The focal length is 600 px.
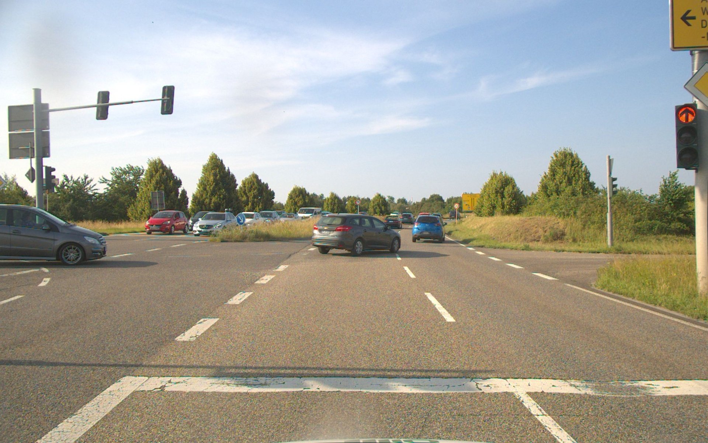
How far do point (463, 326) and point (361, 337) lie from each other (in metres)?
1.57

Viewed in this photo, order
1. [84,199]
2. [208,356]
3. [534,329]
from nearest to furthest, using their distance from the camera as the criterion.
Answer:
[208,356]
[534,329]
[84,199]

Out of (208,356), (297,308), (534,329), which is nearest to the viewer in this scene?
(208,356)

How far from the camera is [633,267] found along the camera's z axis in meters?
14.0

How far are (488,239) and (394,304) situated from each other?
23.7m

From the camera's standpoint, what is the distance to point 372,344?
23.4 feet

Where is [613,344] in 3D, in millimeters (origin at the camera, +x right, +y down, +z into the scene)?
(3125, 1483, 7323)

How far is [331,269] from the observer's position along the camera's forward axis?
16.6 meters

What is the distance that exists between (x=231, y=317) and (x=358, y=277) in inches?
239

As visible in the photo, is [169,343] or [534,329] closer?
[169,343]

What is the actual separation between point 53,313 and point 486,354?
628cm

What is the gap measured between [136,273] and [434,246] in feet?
56.0

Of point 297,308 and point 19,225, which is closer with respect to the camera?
point 297,308

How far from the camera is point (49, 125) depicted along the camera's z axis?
1221 inches

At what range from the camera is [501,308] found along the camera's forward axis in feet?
33.4

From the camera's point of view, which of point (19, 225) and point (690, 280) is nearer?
point (690, 280)

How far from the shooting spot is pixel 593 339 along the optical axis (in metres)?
7.61

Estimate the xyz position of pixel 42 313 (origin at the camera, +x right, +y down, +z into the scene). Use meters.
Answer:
(-4.74, 1.37, 8.91)

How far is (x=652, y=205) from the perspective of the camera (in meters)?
32.2

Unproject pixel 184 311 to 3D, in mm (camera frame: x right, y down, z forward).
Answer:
(-2749, 1390, 9329)

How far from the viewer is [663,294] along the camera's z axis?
37.0 ft

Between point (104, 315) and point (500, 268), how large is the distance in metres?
12.3

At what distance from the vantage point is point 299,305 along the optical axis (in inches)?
398
